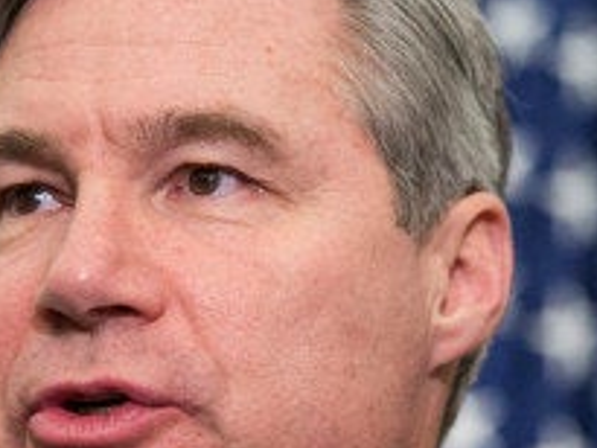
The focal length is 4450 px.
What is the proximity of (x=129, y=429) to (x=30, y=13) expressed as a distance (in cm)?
48

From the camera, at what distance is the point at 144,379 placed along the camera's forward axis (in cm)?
274

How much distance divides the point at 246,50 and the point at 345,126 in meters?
0.09

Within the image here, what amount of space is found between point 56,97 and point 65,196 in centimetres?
7

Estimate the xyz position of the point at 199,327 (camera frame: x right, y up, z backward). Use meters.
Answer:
(-0.06, -0.06, -2.79)

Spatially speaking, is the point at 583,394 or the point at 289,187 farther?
the point at 583,394

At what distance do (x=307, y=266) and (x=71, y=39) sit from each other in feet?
0.87

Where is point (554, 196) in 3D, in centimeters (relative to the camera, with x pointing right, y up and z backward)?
(36, 4, -626)

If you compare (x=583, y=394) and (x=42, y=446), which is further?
(x=583, y=394)

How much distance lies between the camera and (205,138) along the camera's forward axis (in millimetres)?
2904

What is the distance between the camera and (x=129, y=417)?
2.76m

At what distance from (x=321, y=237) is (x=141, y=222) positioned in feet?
0.43

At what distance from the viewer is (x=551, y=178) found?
6.28 m

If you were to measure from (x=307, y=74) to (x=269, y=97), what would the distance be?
0.19ft

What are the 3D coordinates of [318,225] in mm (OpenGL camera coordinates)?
(13, -1, -2930)

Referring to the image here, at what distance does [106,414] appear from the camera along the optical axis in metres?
2.78

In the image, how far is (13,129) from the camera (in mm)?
3001

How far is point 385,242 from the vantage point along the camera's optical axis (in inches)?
119

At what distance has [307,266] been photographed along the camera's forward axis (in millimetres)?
2883

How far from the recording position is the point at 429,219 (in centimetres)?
314

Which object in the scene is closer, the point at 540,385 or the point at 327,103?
the point at 327,103
